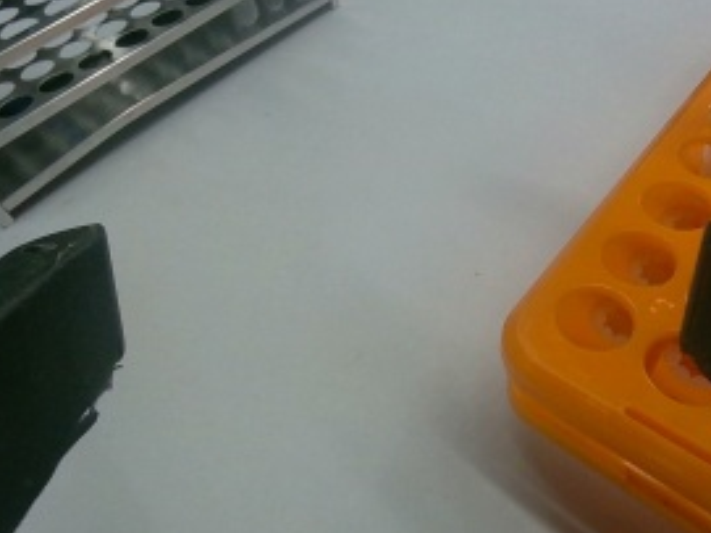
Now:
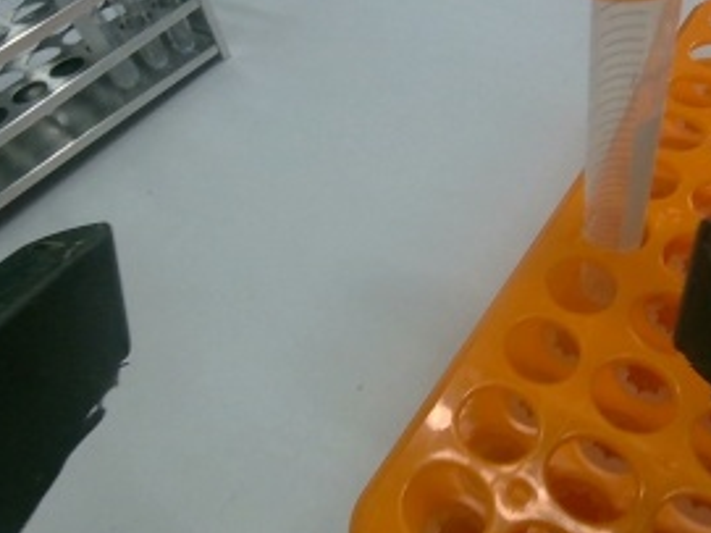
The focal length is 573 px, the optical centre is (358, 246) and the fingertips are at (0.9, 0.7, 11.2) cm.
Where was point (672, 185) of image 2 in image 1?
out of view
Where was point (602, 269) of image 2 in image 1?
out of view
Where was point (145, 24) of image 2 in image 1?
out of view
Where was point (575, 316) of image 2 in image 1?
[709, 180]
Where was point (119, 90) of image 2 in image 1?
[232, 30]
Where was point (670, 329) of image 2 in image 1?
out of view
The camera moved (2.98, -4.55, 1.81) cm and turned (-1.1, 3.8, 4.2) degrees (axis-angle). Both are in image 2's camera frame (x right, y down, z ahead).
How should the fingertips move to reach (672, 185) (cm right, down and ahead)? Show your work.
Match in image 1: out of view, so can't triangulate
Estimated depth ≈ 16.6 cm
Right of the camera = (x − centre x) × depth ÷ focal length = (672 − 358) × 16.6 ÷ 573 = 9.1 cm
Down from the camera = (y − centre y) × depth ÷ focal length = (185 − 246) × 16.6 ÷ 573 = -1.8 cm
Offset = (right, down, depth) − fingertips = (9.1, -1.8, 16.6) − (0.9, 0.7, 11.2) = (8.2, -2.5, 5.4) cm
Between the fingers? no
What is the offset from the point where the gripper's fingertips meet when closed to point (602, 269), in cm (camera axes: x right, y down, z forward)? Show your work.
Match in image 1: out of view, so can't triangulate
Estimated depth ≈ 15.2 cm
Right of the camera = (x − centre x) × depth ÷ focal length = (602 − 358) × 15.2 ÷ 573 = 6.5 cm
Down from the camera = (y − centre y) × depth ÷ focal length = (269 − 246) × 15.2 ÷ 573 = 0.6 cm
Offset = (right, down, depth) − fingertips = (6.5, 0.6, 15.2) − (0.9, 0.7, 11.2) = (5.6, -0.1, 4.0) cm
Between the fingers? no
